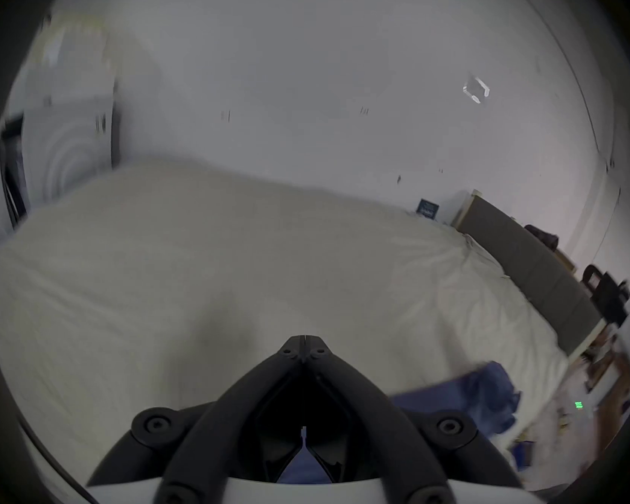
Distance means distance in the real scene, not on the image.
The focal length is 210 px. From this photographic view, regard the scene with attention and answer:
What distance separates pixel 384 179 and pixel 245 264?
985 mm

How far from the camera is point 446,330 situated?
454 mm

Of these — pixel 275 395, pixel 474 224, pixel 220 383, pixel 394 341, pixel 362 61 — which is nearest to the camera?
pixel 275 395

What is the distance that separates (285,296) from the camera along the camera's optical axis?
15.38 inches

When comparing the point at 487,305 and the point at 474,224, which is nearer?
the point at 487,305

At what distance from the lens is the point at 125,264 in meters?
0.29

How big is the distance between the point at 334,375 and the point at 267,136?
1.05m

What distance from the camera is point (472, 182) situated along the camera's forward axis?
3.964ft

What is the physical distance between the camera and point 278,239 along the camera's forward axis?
532 millimetres

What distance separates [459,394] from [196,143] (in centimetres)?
132.5

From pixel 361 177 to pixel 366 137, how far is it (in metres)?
0.22

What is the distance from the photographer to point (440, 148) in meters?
1.04

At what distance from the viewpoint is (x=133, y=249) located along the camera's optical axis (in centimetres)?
32.7

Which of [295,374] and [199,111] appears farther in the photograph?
[199,111]

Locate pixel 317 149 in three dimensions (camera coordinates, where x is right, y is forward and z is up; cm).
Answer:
(1.4, 98.0, 50.7)

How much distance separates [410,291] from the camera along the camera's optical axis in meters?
0.53

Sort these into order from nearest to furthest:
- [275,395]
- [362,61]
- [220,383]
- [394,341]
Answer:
[275,395], [220,383], [394,341], [362,61]

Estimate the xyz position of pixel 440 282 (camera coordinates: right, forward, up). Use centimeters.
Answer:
(41.2, 62.5, -10.1)

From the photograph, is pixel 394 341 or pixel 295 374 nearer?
pixel 295 374

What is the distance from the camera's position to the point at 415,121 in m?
0.94

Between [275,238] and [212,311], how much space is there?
10.62 inches

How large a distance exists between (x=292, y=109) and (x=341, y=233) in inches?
25.82

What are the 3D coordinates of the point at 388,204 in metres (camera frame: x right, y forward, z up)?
(0.426, 1.174, 0.269)
